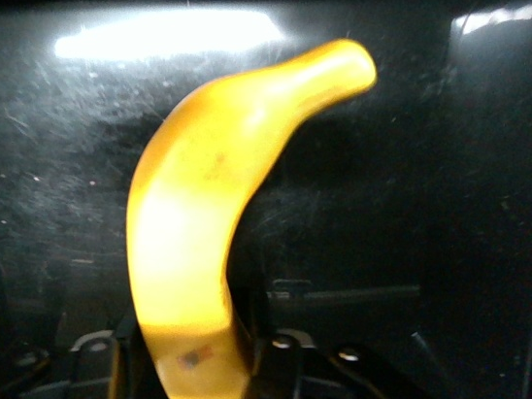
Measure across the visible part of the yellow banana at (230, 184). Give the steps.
Physical span ~ 10.2 cm
Opposite edges: (154, 366), (281, 63)
Apparent span = sqrt((281 - 154)**2 + (366 - 63)**2) = 329 px
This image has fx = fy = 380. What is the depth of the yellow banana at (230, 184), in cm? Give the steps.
Distance from the camera = focal length * physical span / apparent span = 380 * 10.2 / 329 = 11.8 cm
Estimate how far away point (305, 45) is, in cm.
13.8
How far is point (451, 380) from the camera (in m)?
0.170
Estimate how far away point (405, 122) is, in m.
0.145
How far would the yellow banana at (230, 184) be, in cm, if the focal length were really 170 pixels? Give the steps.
Distance from the camera = focal length * physical span / apparent span = 170 * 10.2 / 329 = 5.3 cm
